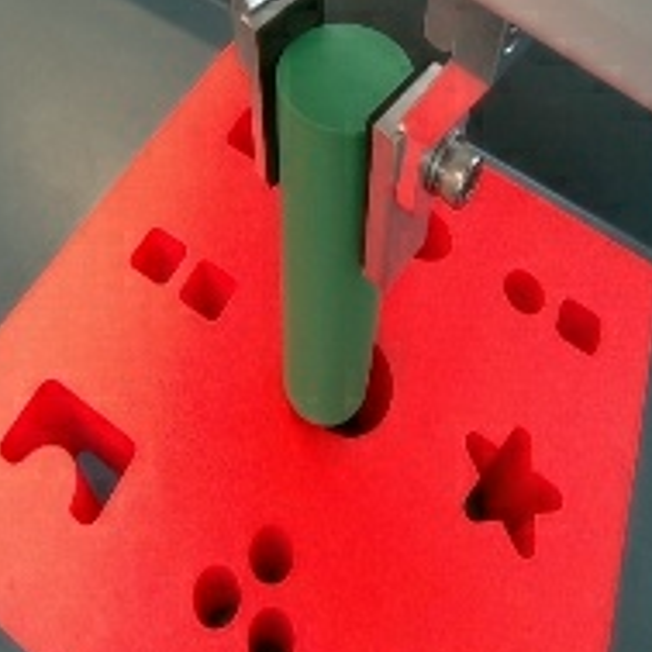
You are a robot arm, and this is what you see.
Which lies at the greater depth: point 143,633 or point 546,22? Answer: Point 143,633 is further.
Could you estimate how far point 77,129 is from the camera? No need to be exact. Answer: 31 centimeters, roughly.
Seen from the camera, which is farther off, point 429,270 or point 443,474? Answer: The more distant is point 429,270.
